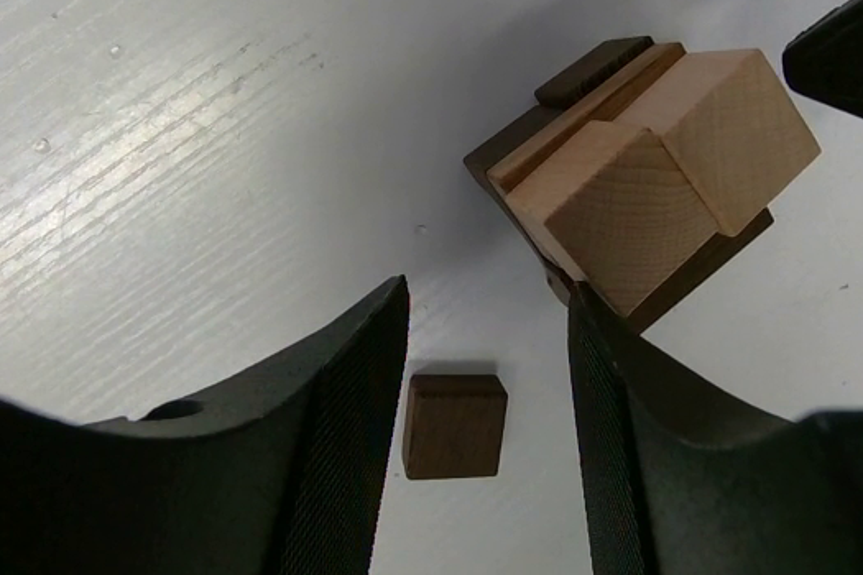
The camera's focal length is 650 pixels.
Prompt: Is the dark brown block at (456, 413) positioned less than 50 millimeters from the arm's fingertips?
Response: no

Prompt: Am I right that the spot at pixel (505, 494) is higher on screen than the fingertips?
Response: no

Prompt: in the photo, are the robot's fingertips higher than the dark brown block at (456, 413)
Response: yes

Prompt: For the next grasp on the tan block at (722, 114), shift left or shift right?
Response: right

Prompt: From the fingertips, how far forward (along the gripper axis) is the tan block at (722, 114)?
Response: about 2.1 centimeters

